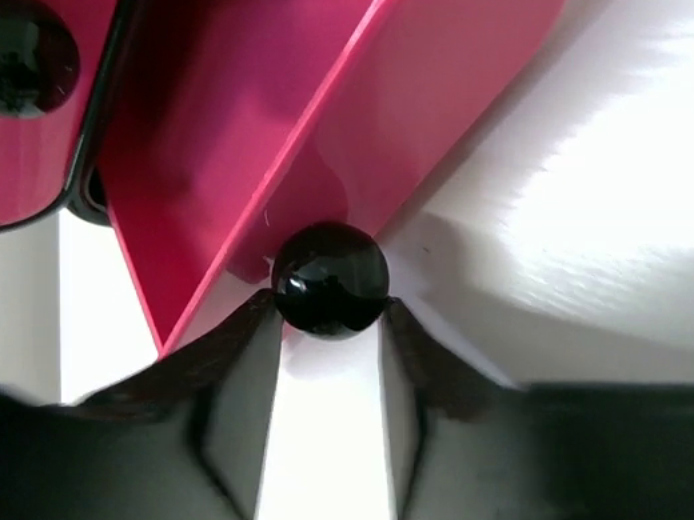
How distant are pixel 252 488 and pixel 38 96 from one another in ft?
0.365

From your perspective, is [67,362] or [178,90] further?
[67,362]

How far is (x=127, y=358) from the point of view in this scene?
0.349 meters

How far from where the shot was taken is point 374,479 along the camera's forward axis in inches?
7.20

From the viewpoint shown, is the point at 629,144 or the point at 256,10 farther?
the point at 256,10

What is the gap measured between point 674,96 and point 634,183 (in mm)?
19

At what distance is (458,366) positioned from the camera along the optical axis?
0.092 meters

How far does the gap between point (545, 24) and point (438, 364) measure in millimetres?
76

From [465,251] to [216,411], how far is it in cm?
8.7

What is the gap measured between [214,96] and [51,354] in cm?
42.0

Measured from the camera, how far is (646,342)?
0.375 feet

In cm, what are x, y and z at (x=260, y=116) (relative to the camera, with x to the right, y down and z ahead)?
(-3.2, -5.3, 19.3)

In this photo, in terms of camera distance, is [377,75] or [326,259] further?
[326,259]

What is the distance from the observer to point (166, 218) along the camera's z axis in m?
0.230

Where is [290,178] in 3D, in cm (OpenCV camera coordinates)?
(-1.2, -1.8, 11.2)

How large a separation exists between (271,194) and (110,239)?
0.282 meters

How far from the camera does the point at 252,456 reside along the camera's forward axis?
11.5 centimetres

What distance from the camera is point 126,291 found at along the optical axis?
341 mm

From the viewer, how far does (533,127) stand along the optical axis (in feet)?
0.422

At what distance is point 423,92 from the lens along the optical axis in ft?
0.363

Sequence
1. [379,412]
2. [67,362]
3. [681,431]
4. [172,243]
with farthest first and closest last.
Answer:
[67,362] > [172,243] > [379,412] > [681,431]

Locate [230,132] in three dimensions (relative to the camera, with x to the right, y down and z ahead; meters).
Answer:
(-0.047, -0.051, 0.208)

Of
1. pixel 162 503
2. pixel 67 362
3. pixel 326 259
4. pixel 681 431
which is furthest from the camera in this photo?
pixel 67 362
